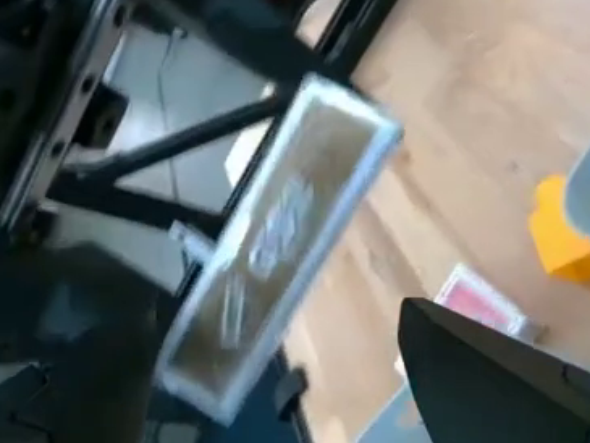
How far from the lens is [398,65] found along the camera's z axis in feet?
1.703

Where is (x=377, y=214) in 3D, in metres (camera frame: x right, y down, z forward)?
(0.073, -0.006, 0.493)

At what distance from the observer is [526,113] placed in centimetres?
38.7

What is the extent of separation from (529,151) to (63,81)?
32.7 cm

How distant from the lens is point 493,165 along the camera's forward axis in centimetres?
39.9

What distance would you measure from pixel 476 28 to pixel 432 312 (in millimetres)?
406

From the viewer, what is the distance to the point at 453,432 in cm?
8.8

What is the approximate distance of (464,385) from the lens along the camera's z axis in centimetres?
8.4

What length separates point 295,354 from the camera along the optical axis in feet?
1.790

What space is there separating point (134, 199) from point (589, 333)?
0.474 metres

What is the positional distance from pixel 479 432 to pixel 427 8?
488 millimetres

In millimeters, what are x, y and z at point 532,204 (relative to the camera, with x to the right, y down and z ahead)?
(153, -11, 364)

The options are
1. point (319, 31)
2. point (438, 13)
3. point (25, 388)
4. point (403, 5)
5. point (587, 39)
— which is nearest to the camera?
point (25, 388)

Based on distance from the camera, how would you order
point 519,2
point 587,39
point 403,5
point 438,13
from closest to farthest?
point 587,39 < point 519,2 < point 438,13 < point 403,5

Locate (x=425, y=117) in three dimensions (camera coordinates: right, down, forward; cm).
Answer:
(11.0, -9.0, 47.1)

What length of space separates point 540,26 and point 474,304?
203mm

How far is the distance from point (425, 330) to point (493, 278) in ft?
0.984

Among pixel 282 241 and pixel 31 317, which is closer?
pixel 282 241

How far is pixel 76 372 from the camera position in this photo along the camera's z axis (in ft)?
0.221

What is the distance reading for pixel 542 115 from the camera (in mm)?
375

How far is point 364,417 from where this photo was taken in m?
0.442

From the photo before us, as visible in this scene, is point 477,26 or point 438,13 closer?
point 477,26

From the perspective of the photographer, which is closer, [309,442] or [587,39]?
[587,39]
